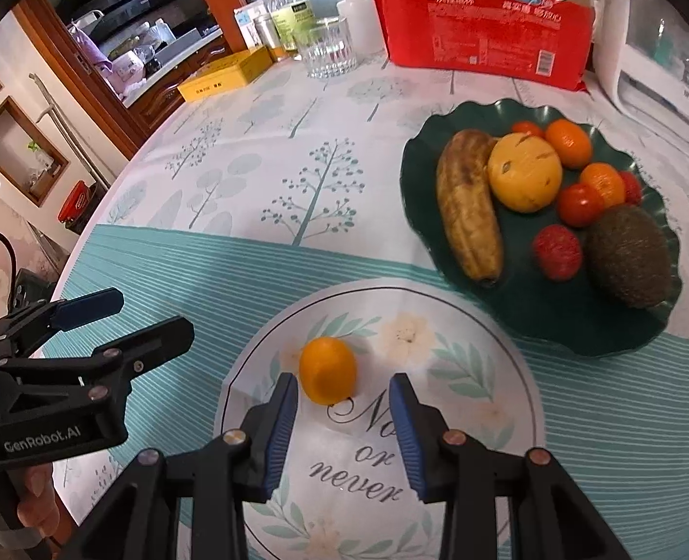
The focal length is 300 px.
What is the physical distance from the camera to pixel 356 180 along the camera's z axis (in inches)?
9.22

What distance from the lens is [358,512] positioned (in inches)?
4.91

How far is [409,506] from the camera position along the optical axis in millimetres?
121

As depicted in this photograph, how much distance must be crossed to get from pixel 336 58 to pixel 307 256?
0.340 metres

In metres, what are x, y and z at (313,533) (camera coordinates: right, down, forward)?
(-0.018, 0.143, 0.122)

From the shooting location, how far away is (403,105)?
0.279 m

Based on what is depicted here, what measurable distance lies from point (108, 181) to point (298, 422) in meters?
1.609

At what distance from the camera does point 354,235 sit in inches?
8.22

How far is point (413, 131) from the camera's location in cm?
25.2

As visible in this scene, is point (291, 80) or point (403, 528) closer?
point (403, 528)

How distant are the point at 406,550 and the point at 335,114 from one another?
0.384 m

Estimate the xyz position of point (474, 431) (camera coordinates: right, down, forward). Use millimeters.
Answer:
(71, 80, 133)

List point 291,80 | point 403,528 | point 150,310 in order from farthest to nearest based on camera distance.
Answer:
point 291,80, point 150,310, point 403,528

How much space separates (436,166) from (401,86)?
0.603 feet

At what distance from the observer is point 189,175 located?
31.2 centimetres

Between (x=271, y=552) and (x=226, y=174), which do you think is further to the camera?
(x=226, y=174)

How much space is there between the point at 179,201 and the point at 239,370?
219mm

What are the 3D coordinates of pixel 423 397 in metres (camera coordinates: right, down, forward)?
(0.044, 0.064, 0.149)

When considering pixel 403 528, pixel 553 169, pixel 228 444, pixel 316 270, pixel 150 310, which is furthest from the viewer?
pixel 150 310

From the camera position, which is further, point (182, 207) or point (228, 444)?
point (182, 207)

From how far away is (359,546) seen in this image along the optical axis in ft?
0.373

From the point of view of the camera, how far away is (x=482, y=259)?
0.468ft

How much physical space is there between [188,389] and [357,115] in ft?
0.992
